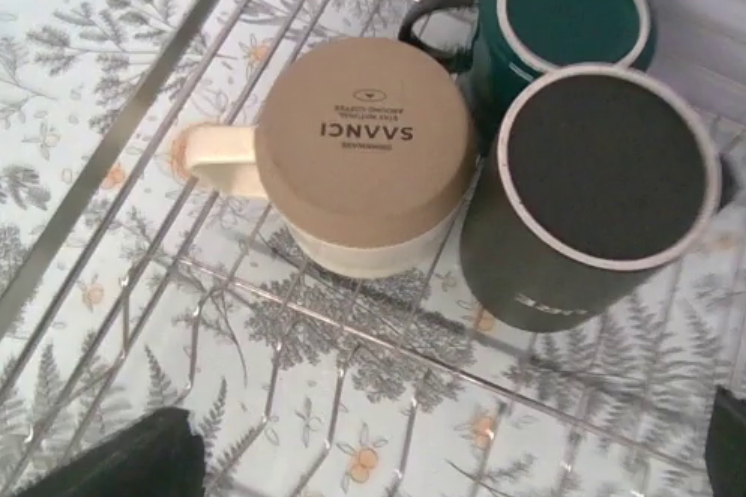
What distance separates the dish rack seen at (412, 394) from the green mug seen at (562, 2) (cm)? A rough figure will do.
20
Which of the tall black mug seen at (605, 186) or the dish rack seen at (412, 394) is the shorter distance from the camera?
tall black mug
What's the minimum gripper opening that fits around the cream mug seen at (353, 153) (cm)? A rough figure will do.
9
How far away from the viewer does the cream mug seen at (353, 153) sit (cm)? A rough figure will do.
25
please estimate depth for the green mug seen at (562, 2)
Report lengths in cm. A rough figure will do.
28
